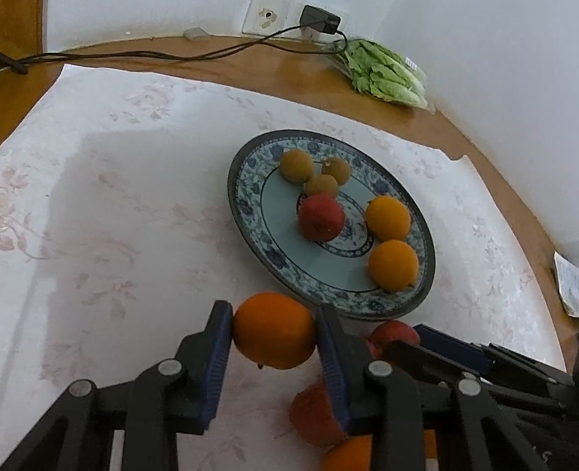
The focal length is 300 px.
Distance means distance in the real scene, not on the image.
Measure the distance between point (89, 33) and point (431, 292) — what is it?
501mm

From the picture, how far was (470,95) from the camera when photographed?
0.565 meters

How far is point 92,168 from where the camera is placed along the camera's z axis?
174mm

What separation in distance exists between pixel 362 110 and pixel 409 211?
220 millimetres

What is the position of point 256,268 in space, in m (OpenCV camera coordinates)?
(-0.020, 0.020, 0.182)

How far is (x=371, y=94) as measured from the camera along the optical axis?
472 millimetres

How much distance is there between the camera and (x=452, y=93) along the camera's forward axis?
0.596 metres

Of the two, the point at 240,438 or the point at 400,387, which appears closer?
the point at 400,387

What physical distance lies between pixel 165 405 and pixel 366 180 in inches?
9.95

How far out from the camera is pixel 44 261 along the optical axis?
12.7cm

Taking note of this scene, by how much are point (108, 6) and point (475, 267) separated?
1.804 feet

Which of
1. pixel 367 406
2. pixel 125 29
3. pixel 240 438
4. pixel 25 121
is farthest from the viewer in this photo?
pixel 125 29

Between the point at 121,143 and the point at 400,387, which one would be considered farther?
the point at 121,143

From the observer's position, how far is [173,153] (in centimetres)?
21.1

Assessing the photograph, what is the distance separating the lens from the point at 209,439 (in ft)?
0.378

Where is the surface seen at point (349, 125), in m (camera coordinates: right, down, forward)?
(0.074, -0.133, 0.347)

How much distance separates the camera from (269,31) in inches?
18.42

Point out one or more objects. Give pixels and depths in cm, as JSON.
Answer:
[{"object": "blue patterned plate", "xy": [254, 231], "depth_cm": 18.4}]
